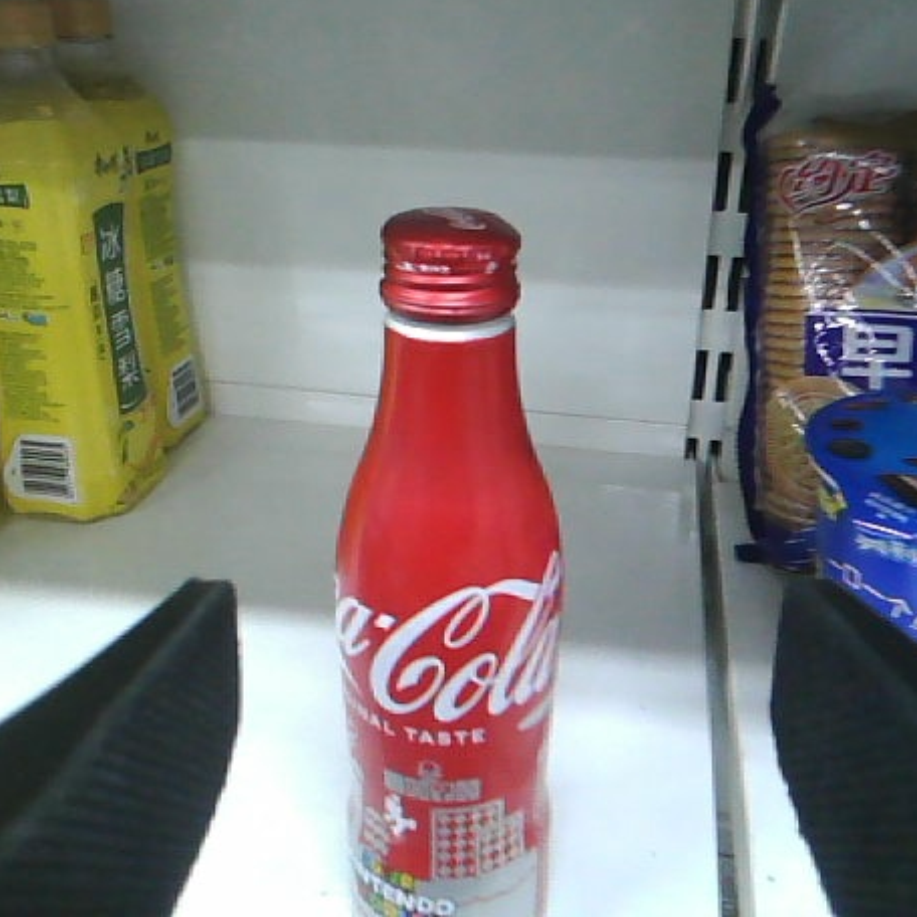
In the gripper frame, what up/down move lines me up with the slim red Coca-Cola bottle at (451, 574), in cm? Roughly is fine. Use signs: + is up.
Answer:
-3
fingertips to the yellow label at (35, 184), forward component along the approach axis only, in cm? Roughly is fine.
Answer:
29
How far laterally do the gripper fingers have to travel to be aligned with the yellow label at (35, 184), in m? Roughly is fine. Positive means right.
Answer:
-0.18
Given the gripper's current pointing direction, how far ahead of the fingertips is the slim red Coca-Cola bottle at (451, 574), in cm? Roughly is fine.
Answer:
7
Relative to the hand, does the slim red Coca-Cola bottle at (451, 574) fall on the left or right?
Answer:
left
